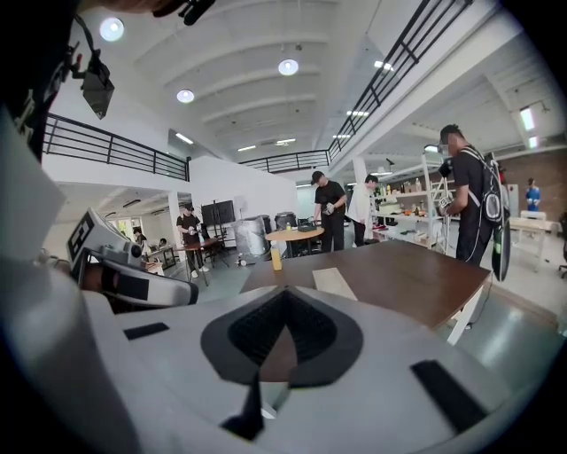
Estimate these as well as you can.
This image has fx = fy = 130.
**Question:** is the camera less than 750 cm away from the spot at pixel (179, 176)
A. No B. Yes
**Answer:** B

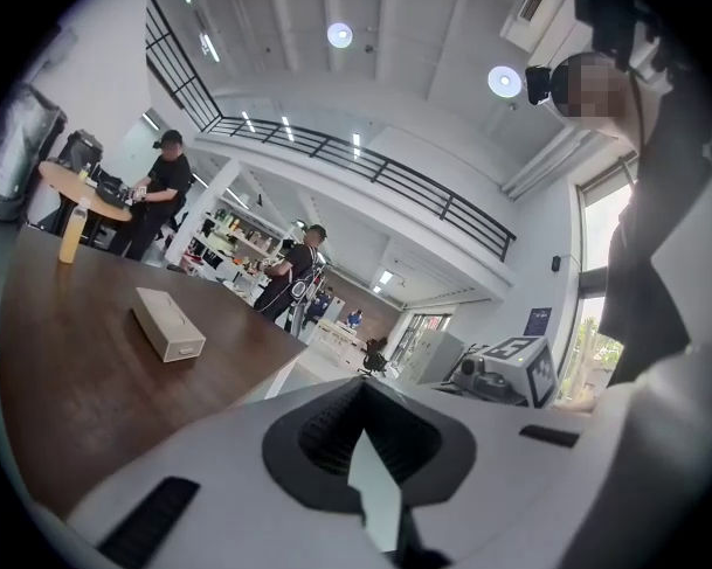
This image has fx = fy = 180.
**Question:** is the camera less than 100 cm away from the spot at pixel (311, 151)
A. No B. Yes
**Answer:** A

